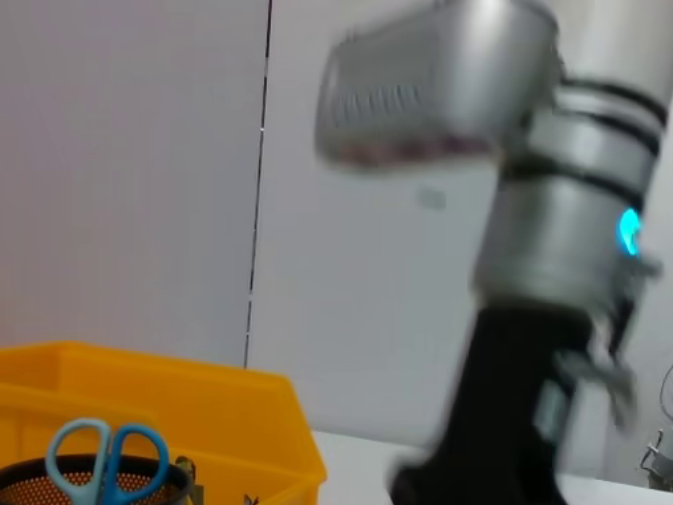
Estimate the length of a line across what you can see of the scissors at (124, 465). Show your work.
Real span ≈ 5.1 cm
Endpoints: (47, 465), (167, 465)
Span in pixels = 167 - 47 = 120 px
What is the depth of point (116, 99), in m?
0.661
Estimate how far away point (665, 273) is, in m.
2.413
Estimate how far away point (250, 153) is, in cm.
86.5
